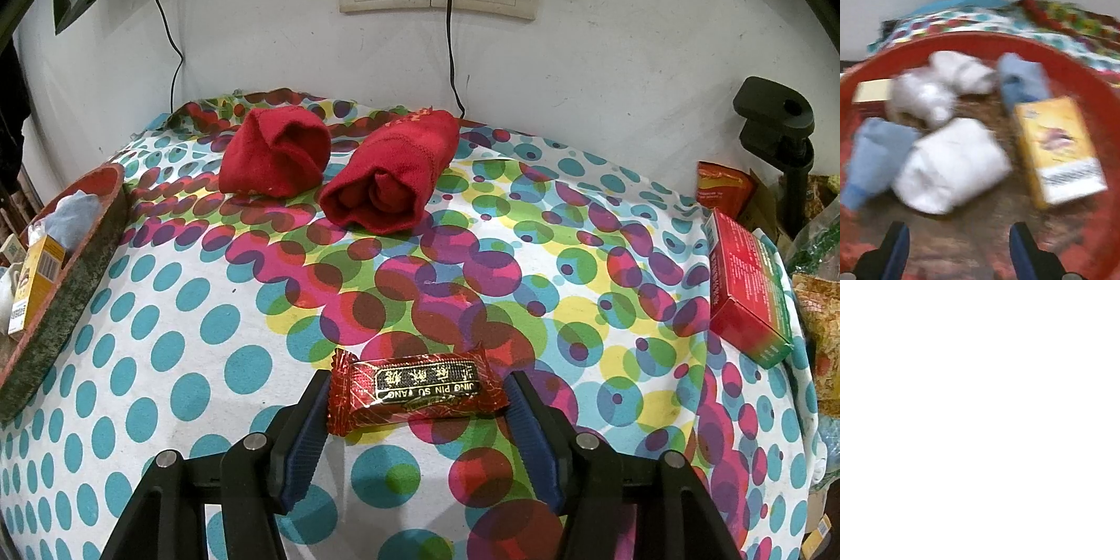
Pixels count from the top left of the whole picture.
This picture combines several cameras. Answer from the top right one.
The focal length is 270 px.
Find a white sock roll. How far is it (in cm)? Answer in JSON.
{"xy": [953, 168], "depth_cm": 18.8}
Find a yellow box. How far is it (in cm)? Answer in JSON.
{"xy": [1059, 155], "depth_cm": 19.8}
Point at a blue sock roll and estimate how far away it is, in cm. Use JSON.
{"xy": [875, 155], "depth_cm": 18.5}
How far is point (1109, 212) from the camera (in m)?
0.205
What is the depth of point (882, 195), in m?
0.225
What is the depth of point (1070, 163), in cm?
19.5
